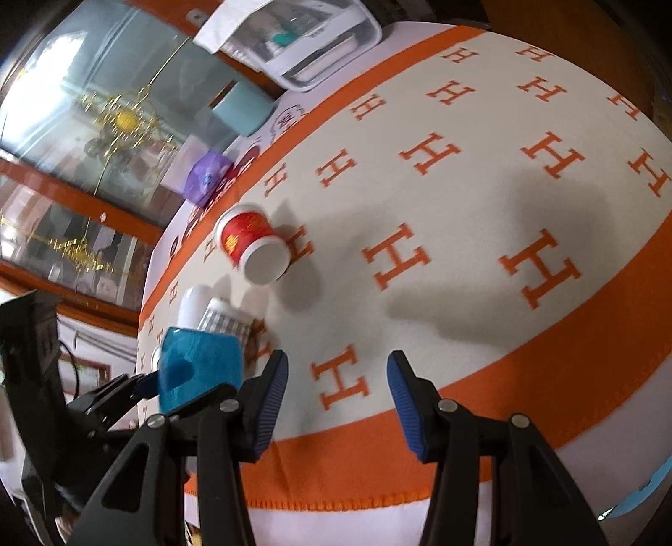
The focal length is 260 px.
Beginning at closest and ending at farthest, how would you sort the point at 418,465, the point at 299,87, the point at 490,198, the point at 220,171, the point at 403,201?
1. the point at 418,465
2. the point at 490,198
3. the point at 403,201
4. the point at 299,87
5. the point at 220,171

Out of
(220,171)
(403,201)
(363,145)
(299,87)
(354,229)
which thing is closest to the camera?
(403,201)

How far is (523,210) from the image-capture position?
0.14m

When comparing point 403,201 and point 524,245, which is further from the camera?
point 403,201

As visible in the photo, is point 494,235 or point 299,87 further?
point 299,87

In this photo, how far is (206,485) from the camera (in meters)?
0.04

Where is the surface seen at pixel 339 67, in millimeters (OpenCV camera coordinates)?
(6, -458, 386)

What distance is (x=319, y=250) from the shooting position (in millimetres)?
251

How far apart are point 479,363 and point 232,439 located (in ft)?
0.47

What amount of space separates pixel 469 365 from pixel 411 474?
0.282 ft

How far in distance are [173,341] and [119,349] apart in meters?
1.64

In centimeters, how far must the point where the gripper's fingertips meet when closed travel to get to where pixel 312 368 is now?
9.3

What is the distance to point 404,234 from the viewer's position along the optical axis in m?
0.20

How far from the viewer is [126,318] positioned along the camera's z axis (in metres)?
1.09

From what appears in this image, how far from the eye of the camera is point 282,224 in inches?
11.88

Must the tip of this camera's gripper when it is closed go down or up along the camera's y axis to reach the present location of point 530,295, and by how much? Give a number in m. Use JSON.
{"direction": "up", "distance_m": 0.032}

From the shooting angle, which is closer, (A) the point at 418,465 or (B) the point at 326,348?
(A) the point at 418,465

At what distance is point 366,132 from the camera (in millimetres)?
266

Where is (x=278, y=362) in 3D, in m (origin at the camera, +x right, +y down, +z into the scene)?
(-0.026, 0.033, 0.108)

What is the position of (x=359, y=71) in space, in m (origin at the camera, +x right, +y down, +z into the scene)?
(0.041, -0.393, 0.339)

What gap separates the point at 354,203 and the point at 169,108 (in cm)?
67.0

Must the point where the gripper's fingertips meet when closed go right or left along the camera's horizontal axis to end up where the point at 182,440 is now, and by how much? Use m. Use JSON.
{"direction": "left", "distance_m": 0.052}

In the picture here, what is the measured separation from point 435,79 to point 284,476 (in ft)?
1.58

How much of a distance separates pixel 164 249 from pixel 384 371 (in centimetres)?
78.5

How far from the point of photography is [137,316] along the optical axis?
113.7 cm

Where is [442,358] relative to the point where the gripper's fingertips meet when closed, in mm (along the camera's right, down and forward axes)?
(69, 10, 26)

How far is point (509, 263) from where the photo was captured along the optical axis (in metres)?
0.14
